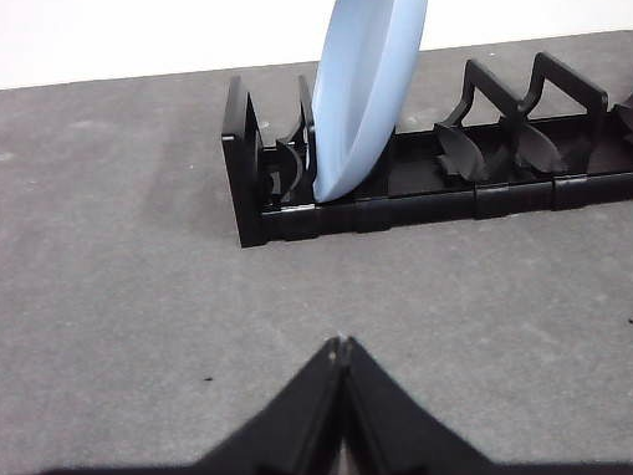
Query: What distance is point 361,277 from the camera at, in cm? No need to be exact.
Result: 34
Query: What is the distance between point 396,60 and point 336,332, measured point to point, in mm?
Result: 152
